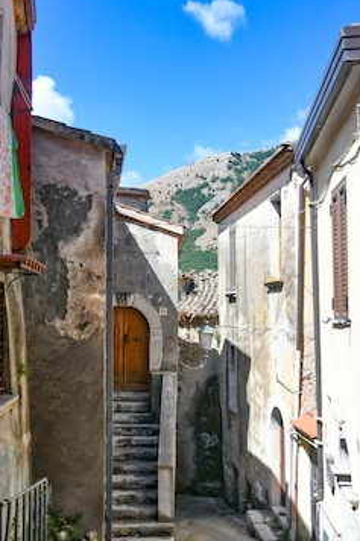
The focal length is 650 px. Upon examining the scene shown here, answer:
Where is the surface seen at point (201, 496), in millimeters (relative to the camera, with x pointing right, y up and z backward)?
(559, -6053, -17793)

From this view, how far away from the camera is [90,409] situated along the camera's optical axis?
9.46 m

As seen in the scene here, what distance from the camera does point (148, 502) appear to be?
11427 millimetres

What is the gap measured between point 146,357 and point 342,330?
7.98 meters

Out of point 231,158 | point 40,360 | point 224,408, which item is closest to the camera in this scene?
point 40,360

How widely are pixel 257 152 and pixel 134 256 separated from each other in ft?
191

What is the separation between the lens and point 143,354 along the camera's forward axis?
15521 millimetres

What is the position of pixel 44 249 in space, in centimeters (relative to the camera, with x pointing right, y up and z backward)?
(-197, 30, -942)

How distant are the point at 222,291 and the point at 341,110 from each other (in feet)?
38.9

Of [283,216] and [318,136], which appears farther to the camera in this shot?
[283,216]

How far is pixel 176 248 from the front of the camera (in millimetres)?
15234

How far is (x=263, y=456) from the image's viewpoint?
46.5ft

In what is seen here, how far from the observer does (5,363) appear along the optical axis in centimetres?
819

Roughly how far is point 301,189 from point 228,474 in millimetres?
9313

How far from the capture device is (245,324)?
1605 cm

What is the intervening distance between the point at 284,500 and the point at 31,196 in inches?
313

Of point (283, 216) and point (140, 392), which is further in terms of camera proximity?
point (140, 392)

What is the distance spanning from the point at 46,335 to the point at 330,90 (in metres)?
5.11

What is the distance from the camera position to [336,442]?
8.34 meters

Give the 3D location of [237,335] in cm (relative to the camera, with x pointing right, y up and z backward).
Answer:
(146, -164, -1680)

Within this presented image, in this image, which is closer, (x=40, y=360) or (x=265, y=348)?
(x=40, y=360)

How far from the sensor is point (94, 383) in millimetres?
9480

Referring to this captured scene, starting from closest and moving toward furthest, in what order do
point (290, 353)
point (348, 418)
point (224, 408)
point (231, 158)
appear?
point (348, 418), point (290, 353), point (224, 408), point (231, 158)
